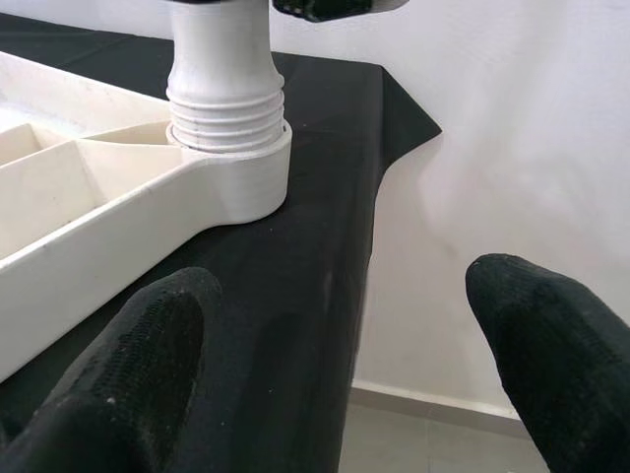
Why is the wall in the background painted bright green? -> The wall isn't green; it is a plain whitish color.
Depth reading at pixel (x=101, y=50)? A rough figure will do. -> 0.51 m
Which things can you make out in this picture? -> I can see a white plastic frame with a ridged white post in its round corner, a black cloth, dark gripper fingers, a pale wall and a bit of floor.
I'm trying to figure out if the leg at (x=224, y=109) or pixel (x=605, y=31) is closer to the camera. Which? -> the leg at (x=224, y=109)
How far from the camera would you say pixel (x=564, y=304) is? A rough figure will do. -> 0.07 m
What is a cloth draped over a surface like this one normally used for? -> It is normally used to cover and protect a table or make it look neat.
